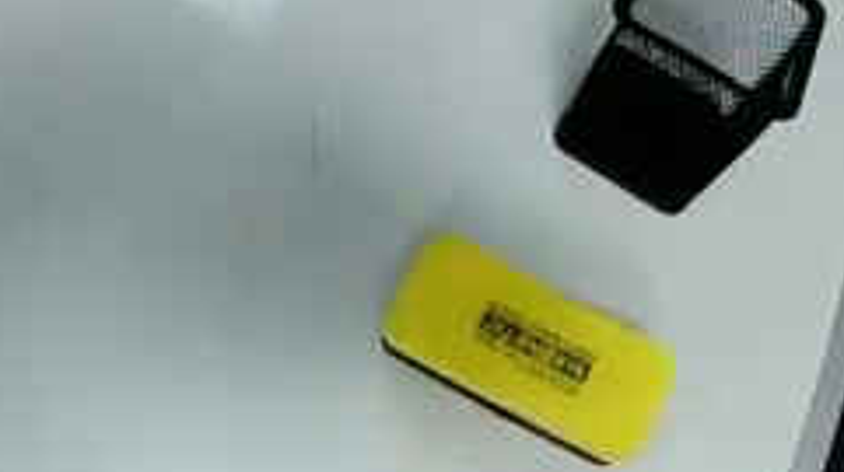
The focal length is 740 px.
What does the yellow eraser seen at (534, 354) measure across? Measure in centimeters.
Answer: Width-wise, the yellow eraser seen at (534, 354) comes in at 5 centimeters.
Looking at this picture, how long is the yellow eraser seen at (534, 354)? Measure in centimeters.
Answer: Taking its longest dimension, the yellow eraser seen at (534, 354) measures about 11 centimeters.
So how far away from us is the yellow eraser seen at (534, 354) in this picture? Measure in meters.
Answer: The depth of the yellow eraser seen at (534, 354) is 0.27 meters.
